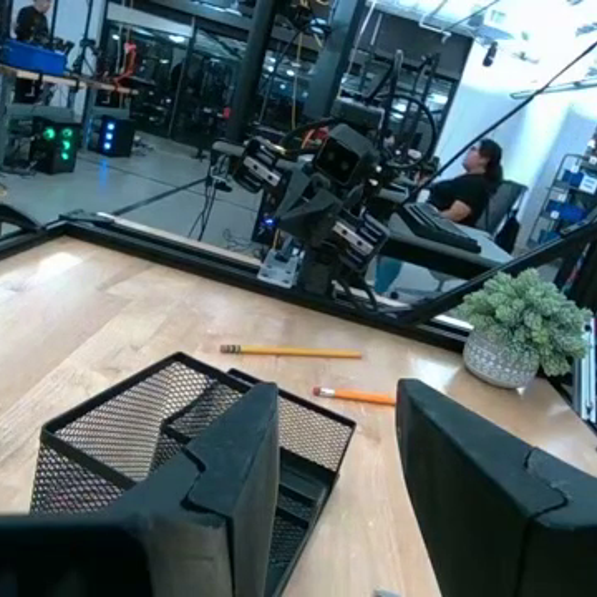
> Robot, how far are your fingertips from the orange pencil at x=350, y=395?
About 433 mm straight-line.
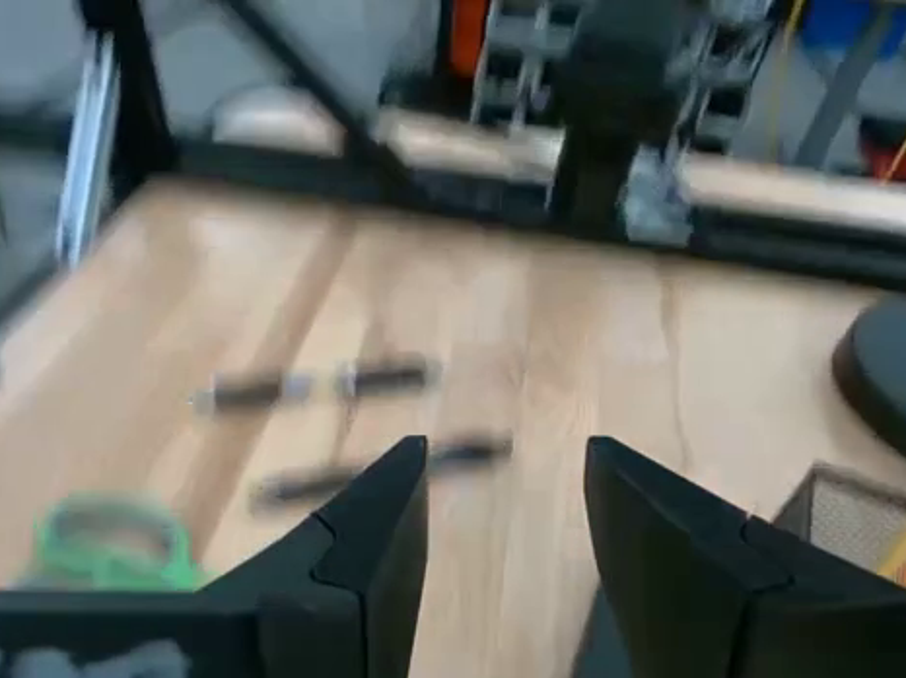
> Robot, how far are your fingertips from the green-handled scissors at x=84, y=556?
About 258 mm straight-line.
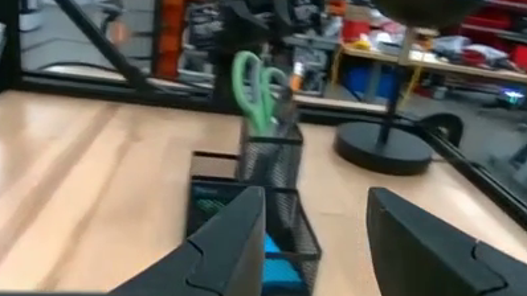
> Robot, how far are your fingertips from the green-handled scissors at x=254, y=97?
About 360 mm straight-line.
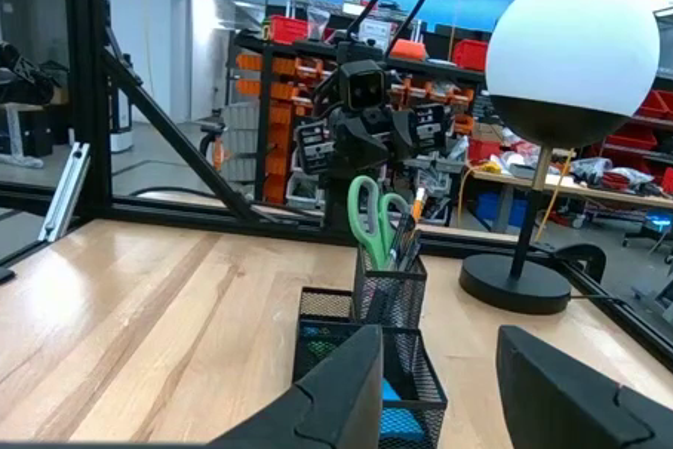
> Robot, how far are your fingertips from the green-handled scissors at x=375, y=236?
About 345 mm straight-line.
